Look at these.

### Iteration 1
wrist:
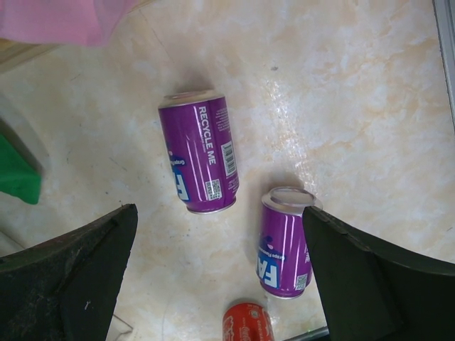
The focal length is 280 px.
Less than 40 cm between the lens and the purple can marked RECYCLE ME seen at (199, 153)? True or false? true
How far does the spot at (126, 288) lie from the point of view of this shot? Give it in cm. 36.8 cm
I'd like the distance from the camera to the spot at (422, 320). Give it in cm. 6.3 cm

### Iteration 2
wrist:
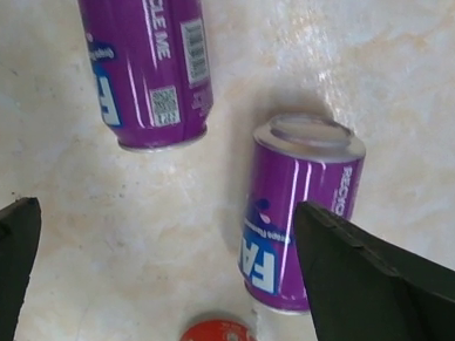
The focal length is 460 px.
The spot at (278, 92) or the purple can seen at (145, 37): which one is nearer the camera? the purple can seen at (145, 37)
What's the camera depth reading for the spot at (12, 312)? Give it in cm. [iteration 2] 12.1 cm

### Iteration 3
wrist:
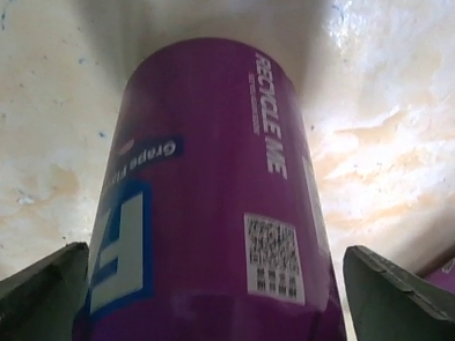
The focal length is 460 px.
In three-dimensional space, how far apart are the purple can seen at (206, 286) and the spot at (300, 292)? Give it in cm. 2.1 cm
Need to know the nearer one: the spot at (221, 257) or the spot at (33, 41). the spot at (221, 257)

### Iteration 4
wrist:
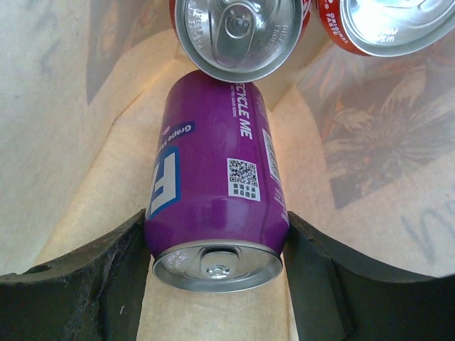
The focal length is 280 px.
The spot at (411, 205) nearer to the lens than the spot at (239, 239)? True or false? false
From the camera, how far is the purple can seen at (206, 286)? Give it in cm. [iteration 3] 9.1 cm

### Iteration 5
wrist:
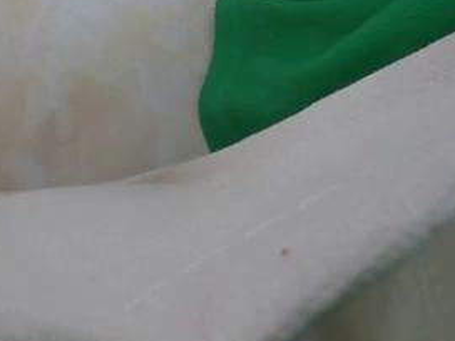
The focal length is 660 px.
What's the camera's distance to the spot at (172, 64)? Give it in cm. 27.3 cm
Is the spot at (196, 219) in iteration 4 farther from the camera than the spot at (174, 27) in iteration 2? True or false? false
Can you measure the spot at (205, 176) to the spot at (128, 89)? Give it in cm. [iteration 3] 6.1 cm
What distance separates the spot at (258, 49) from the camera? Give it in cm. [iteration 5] 24.8 cm
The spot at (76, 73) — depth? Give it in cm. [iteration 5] 26.4 cm
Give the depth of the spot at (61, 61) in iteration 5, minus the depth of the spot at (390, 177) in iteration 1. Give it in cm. -7.0 cm
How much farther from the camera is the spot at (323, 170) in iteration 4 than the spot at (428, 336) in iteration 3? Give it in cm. 9.2 cm
